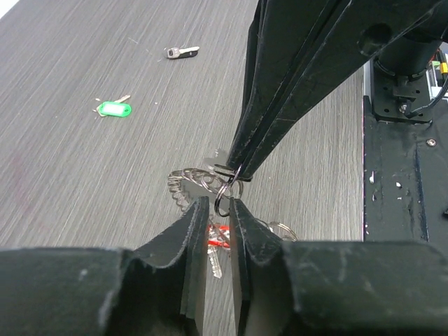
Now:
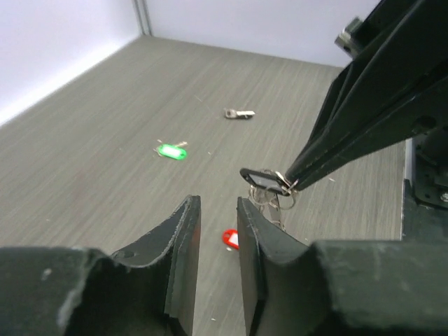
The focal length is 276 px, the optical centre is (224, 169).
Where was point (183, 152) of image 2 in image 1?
[127, 107]
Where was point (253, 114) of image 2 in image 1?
[198, 49]
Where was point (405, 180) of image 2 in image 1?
[364, 97]
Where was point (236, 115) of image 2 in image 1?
[179, 53]
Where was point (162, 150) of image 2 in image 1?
[103, 110]
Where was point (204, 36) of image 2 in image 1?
out of view
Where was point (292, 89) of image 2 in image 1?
[239, 12]
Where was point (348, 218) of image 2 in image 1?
[310, 147]
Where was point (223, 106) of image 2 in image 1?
[164, 45]
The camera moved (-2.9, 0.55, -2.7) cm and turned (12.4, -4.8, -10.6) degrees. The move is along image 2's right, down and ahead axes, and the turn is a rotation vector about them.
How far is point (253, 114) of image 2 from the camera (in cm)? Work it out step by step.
Same point in image 1: (198, 49)
Lens distortion: small
Corrected for the turn = (198, 49) rotated by (-12.4, 4.8, 10.6) degrees = (238, 114)
Disparity in x = 238 − 253 = -15 px
Pixels from centre = 238 − 224 = 14 px
Depth = (focal length × move right − pixels from centre × move ahead) ÷ disparity = (276 × (-2.9) − 14 × (-2.7)) ÷ (-15) = (-800.4 − (-37.8)) ÷ (-15) = -762.6 ÷ (-15) = 50.8 cm
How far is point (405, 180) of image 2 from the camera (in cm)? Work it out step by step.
Same point in image 1: (364, 97)
Lens distortion: small
Corrected for the turn = (364, 97) rotated by (-12.4, 4.8, 10.6) degrees = (397, 186)
Disparity in x = 397 − 405 = -8 px, too small to triangulate
Depth by eye ≈ 39.2 cm
